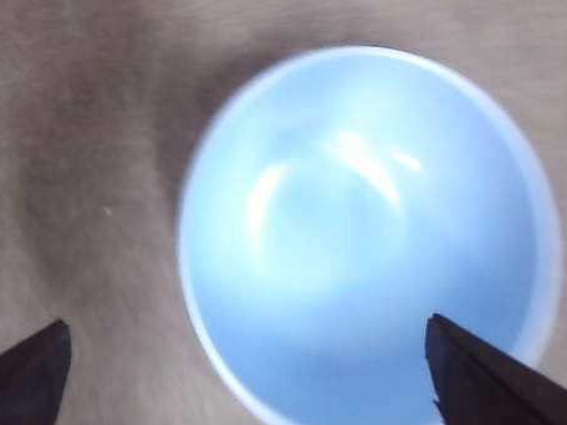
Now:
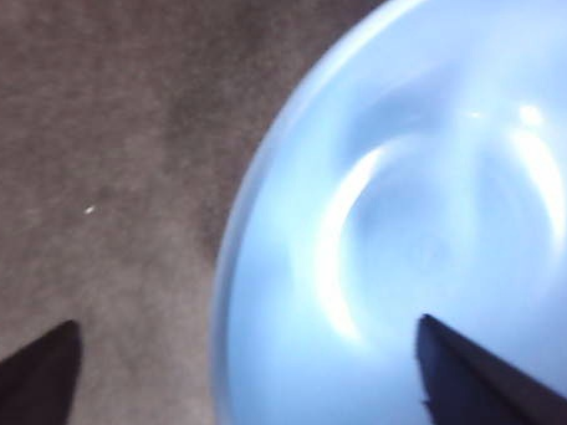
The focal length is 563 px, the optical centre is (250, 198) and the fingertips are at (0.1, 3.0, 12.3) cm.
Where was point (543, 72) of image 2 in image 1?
[368, 116]
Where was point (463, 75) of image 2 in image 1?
[324, 119]
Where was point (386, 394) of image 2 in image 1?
[302, 318]
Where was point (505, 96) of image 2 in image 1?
[351, 132]
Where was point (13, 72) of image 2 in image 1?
[64, 128]
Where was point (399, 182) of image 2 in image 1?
[295, 185]
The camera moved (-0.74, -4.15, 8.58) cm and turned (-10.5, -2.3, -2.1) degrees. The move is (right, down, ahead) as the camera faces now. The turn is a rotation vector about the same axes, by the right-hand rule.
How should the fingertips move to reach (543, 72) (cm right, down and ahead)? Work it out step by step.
Match in image 1: (368, 116)
Lens distortion: small
Corrected for the turn = (368, 116) rotated by (10.5, 2.3, 2.1) degrees = (403, 10)
Parallax in x = 403 - 543 = -140 px
Pixels from centre = 403 - 250 = 153 px
Depth = (focal length × move right - pixels from centre × move ahead) / parallax = (563 × (-0.74) - 153 × 8.58) / (-140) = (-416.62 - 1312.74) / (-140) = -1729.36 / (-140) = 12.4 cm
Right of the camera = (x - centre x) × depth / focal length = (543 - 250) × 12.4 / 563 = 6.5 cm
Down from the camera = (y - centre y) × depth / focal length = (72 - 198) × 12.4 / 563 = -2.8 cm
From the fingertips = (right, down, depth) - fingertips = (6.5, -2.8, 12.4) - (0.1, 3.0, 12.3) = (6.4, -5.8, 0.1) cm
If I closed now, would that point be between the fingertips? no
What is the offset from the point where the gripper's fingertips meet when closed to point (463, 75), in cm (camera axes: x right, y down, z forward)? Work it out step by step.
Match in image 1: (324, 119)
Lens distortion: small
Corrected for the turn = (324, 119) rotated by (10.5, 2.3, 2.1) degrees = (356, 12)
Parallax in x = 356 - 463 = -107 px
Pixels from centre = 356 - 250 = 106 px
Depth = (focal length × move right - pixels from centre × move ahead) / parallax = (563 × (-0.74) - 106 × 8.58) / (-107) = (-416.62 - 909.48) / (-107) = -1326.1 / (-107) = 12.4 cm
Right of the camera = (x - centre x) × depth / focal length = (463 - 250) × 12.4 / 563 = 4.7 cm
Down from the camera = (y - centre y) × depth / focal length = (75 - 198) × 12.4 / 563 = -2.7 cm
From the fingertips = (right, down, depth) - fingertips = (4.7, -2.7, 12.4) - (0.1, 3.0, 12.3) = (4.6, -5.7, 0.1) cm
If I closed now, would that point be between the fingertips? no
